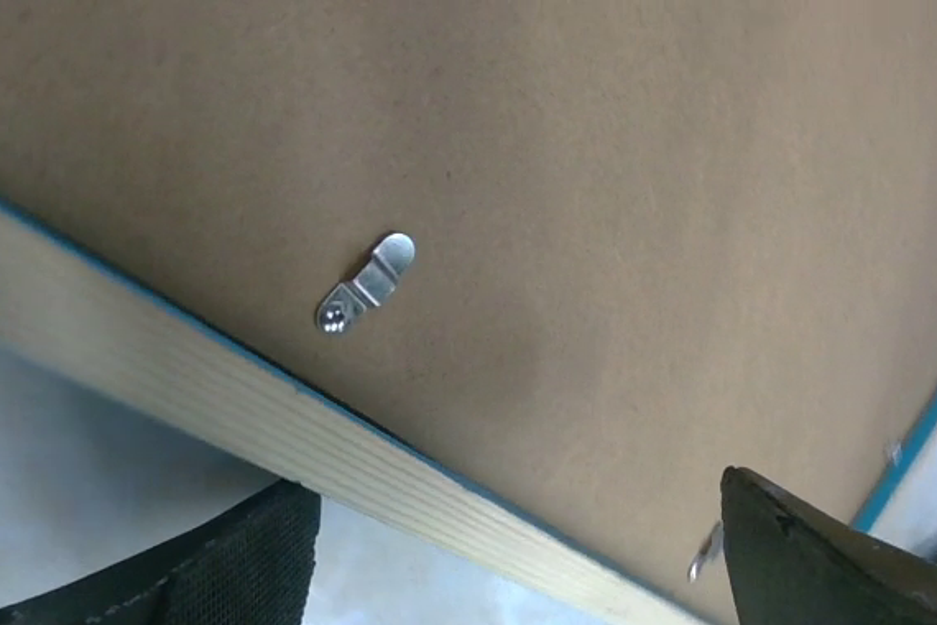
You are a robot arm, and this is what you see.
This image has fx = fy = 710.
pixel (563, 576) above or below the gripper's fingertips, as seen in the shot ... below
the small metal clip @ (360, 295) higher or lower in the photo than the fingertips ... higher
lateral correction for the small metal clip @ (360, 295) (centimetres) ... 3.1 left
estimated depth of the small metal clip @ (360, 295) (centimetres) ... 13.9
